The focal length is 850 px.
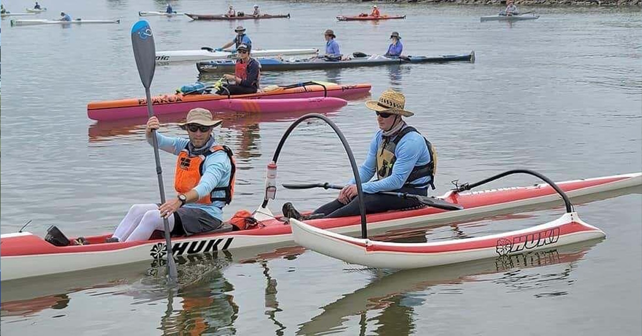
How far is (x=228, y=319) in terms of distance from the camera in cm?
691

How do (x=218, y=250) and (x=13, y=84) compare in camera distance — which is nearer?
(x=218, y=250)

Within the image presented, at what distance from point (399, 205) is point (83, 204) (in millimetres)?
4312

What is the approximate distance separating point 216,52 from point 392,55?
5.85 metres

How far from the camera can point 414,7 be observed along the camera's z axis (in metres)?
70.8

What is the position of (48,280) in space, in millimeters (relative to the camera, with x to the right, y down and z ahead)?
(-2434, 1001, 7559)

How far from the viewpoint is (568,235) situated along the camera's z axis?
8930 mm

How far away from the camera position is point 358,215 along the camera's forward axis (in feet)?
28.9

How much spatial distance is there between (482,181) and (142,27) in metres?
4.08

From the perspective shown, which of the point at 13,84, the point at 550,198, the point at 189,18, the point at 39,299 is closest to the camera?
the point at 39,299

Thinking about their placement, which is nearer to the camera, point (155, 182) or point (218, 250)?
point (218, 250)

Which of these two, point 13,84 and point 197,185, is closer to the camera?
point 197,185

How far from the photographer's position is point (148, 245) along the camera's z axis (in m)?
7.78

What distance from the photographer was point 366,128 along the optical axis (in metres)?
16.8

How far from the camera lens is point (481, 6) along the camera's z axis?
67.4 meters

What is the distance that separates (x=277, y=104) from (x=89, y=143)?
436 centimetres

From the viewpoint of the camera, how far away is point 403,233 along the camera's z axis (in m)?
9.09

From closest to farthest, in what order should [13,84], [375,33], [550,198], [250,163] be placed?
[550,198] < [250,163] < [13,84] < [375,33]

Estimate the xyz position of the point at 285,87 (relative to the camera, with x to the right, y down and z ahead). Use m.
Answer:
(-0.79, -1.79, 18.86)

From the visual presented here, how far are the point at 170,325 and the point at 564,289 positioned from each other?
3581 millimetres

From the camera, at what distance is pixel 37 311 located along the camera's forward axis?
707cm

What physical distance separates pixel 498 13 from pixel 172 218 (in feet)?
171

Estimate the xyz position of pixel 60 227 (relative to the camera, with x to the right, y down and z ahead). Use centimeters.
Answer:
(-304, 69, 985)
